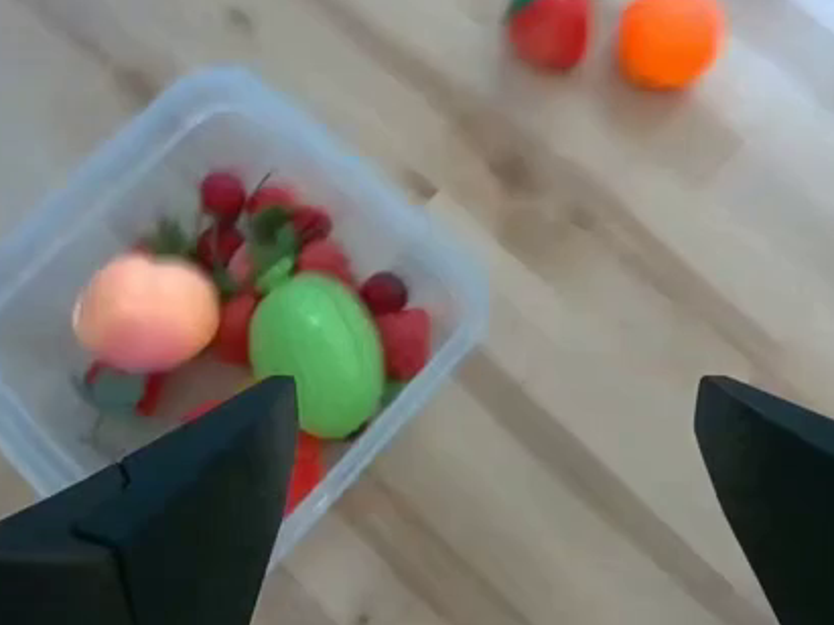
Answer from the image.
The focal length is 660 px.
Input: Which way should the gripper drift, right or left, to bump into the red fruit at 548,13?
Options: right | left
Output: right
Input: To keep a tool well away from the red fruit at 548,13, on which side of the berry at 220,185 should it wait, left or right in the image?
Options: left | right
Output: left
Input: Which of the berry or the red fruit at 548,13 leaves more empty space between itself and the bottom of the image?
Options: the berry | the red fruit
Output: the red fruit
Input: Pushing the berry rightward: does that bring it nearer the image centre?
Options: yes | no
Output: yes
